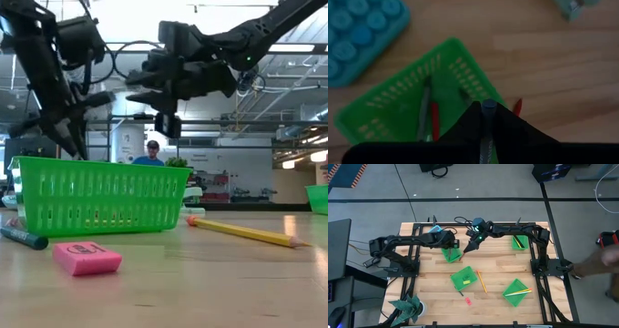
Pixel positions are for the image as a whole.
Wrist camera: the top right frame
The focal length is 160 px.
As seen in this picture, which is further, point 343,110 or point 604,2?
point 604,2

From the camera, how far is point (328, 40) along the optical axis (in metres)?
0.140

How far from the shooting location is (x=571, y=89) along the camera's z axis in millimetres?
257

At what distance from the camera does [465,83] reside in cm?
18.2

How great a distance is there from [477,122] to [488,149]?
0.110ft

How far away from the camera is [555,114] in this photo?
0.244m

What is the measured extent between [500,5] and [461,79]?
0.123 m

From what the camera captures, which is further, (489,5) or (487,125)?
(489,5)

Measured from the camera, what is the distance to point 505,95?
0.221 metres

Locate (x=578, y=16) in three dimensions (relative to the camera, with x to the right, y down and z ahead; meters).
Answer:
(0.176, -0.108, 0.272)

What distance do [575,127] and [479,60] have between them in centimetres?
18.6

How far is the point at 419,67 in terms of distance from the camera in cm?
14.5

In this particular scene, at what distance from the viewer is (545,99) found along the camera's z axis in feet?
0.788

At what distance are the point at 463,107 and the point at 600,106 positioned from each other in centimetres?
24.0

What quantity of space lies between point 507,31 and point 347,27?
182mm

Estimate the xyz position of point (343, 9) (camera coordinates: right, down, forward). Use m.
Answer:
(-0.119, -0.066, 0.147)

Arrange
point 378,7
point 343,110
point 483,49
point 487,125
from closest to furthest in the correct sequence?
point 487,125
point 343,110
point 378,7
point 483,49

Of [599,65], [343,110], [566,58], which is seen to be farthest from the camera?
[599,65]

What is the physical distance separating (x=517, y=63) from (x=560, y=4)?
0.123m

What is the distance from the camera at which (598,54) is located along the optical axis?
0.921 feet

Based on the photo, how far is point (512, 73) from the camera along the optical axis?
226 millimetres

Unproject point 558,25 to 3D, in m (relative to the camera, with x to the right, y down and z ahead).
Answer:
(0.134, -0.088, 0.257)

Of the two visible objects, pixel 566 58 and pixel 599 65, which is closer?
pixel 566 58
